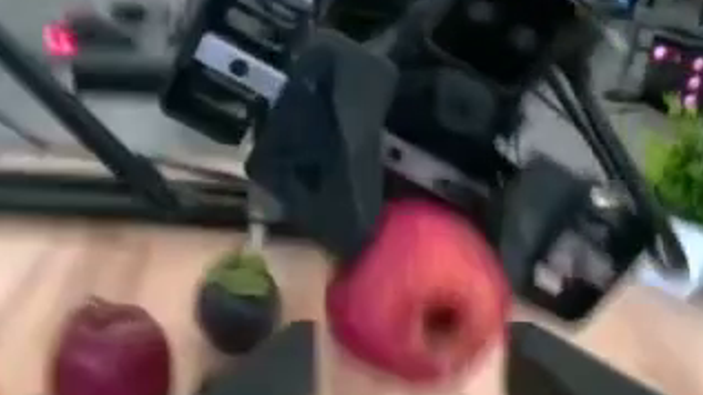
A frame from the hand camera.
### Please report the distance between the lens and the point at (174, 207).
0.645 m

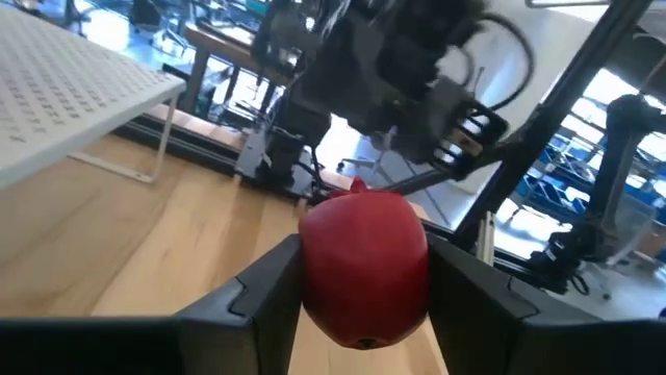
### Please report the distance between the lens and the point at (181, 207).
0.408 m

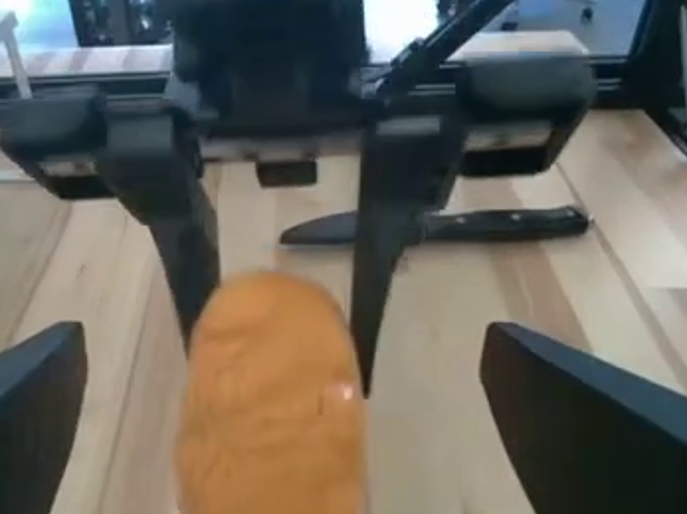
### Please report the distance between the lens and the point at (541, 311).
0.402 m

